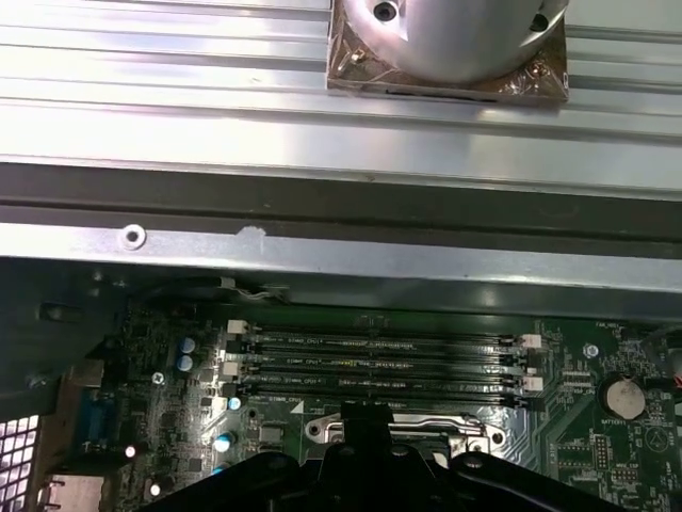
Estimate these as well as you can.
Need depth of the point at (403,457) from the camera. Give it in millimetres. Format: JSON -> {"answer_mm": 113}
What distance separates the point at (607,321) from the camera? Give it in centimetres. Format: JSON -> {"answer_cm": 23.1}
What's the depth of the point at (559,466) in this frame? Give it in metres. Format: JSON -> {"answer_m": 0.217}
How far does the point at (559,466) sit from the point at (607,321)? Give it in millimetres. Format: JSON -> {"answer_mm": 82}
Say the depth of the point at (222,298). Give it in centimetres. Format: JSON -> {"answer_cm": 22.1}
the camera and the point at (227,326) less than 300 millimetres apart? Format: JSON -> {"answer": true}
